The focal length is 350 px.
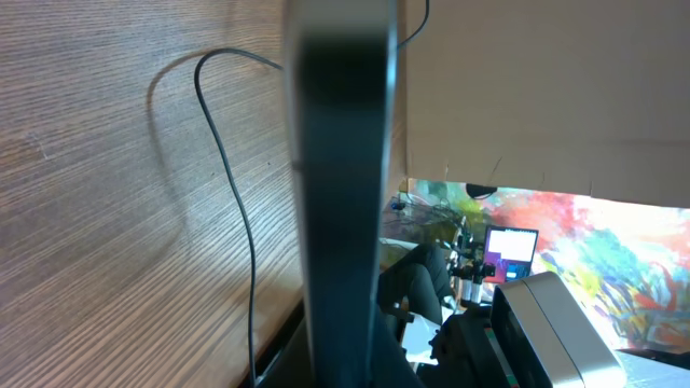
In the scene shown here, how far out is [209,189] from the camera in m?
0.351

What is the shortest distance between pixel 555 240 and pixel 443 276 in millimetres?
1006

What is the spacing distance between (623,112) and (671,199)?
8.72 inches

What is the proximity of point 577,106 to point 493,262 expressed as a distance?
189.2cm

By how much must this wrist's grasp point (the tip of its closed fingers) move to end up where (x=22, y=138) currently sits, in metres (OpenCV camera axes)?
(-0.197, -0.068, 0.116)

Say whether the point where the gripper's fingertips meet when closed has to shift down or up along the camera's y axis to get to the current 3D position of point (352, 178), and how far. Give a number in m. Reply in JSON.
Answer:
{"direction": "up", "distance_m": 0.036}

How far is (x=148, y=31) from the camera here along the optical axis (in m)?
0.270

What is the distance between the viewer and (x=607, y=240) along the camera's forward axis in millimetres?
2257

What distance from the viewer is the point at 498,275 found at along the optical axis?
8.031ft

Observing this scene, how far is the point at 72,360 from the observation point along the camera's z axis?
0.257 metres

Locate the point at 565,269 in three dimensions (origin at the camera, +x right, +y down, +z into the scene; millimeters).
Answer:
(1528, 520, 2415)

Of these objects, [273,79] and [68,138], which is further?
[273,79]

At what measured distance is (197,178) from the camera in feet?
1.099

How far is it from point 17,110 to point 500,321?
11.39 inches

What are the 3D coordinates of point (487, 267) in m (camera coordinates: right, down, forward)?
(0.834, 0.427, 2.051)

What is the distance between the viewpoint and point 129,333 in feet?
0.966

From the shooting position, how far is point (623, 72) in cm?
68.0

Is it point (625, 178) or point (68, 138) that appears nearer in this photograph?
point (68, 138)

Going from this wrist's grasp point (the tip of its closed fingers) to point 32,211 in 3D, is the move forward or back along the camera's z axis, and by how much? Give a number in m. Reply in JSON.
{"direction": "forward", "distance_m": 0.126}

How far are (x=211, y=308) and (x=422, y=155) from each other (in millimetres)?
704

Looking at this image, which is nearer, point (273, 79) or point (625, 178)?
point (273, 79)

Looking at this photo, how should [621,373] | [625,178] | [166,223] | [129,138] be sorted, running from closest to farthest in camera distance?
[621,373] < [129,138] < [166,223] < [625,178]

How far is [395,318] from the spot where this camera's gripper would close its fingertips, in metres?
0.442

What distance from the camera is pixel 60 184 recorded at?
0.233m

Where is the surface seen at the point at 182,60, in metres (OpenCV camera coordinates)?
(-0.142, -0.117, 0.302)

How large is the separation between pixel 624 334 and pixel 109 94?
3.221m

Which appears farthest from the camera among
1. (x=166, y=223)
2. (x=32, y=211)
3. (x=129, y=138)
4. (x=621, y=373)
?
(x=166, y=223)
